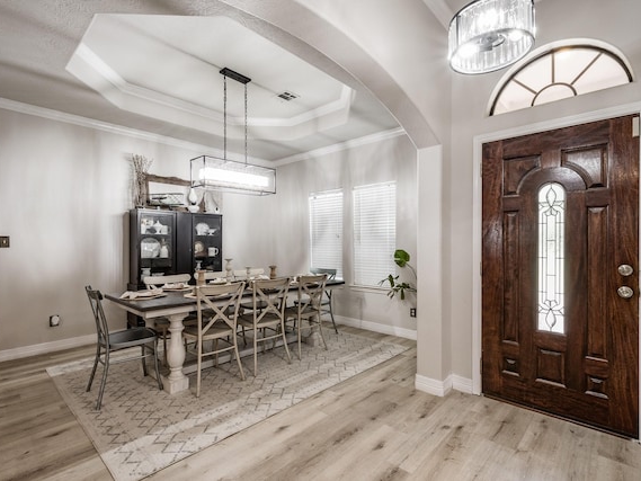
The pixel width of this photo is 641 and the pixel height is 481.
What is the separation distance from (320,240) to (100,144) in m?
3.45

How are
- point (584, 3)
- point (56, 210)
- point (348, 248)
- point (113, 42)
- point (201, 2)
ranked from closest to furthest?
1. point (201, 2)
2. point (584, 3)
3. point (113, 42)
4. point (56, 210)
5. point (348, 248)

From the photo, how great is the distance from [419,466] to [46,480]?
2.14 metres

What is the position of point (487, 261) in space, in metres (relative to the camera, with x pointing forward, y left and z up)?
(2.84, -1.42, -0.18)

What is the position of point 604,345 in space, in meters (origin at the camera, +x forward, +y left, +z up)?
(2.31, -1.97, -0.73)

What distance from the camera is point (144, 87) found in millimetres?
4108

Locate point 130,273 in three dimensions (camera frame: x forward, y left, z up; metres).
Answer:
(4.78, 2.65, -0.46)

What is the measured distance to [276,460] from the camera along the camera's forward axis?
2.09 metres

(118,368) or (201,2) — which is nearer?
(201,2)

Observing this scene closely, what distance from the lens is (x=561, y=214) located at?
2.49m

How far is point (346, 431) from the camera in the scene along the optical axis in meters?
2.39

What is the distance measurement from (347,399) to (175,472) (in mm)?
1395

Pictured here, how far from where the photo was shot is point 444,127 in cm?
298

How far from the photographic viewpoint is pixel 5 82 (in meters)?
3.44

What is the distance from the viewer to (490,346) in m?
2.83

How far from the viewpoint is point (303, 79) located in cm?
389

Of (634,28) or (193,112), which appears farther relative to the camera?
(193,112)

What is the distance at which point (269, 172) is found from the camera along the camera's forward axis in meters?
4.54

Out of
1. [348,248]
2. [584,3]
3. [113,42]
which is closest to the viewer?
[584,3]

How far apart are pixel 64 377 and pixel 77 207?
2.12 m

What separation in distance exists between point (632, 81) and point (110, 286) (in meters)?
5.74

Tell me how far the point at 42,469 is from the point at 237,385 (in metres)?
1.43

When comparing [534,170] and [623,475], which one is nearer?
[623,475]
